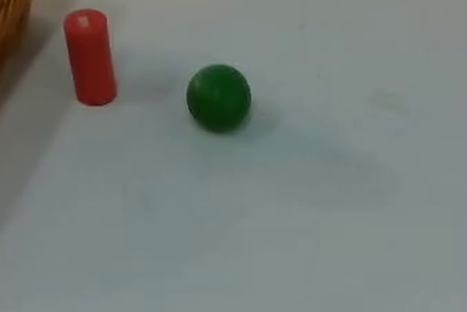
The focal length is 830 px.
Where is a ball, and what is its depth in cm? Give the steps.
Location: (219, 92)
Opposite edges: (219, 65), (219, 132)
Apparent span = 132 - 65 = 67 px
True span ≈ 4.5 cm
Depth = focal length · true span / apparent span = 830 · 4.5 / 67 = 55.7 cm
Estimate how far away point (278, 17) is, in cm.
68.1
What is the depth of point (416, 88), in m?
0.622
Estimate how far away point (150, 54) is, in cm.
64.8
